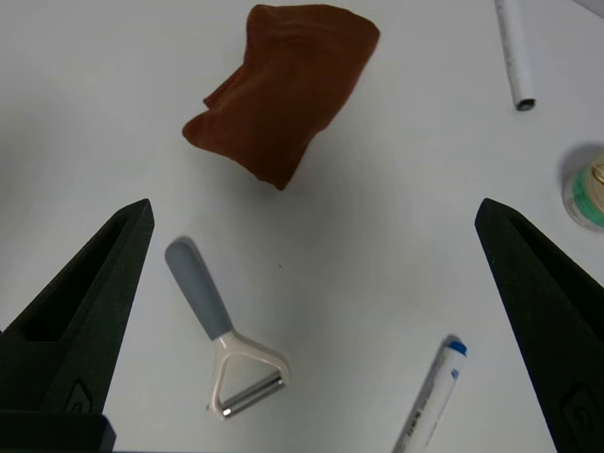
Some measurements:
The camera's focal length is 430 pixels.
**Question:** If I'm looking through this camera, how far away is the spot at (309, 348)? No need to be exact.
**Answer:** 34 centimeters.

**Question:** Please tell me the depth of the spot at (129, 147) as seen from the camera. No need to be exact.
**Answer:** 38 centimeters.

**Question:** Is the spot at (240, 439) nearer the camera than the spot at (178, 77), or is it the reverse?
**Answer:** The spot at (240, 439).

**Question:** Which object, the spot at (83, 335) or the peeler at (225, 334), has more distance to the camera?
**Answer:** The peeler at (225, 334).

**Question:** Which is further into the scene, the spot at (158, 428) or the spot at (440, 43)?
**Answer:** The spot at (440, 43).

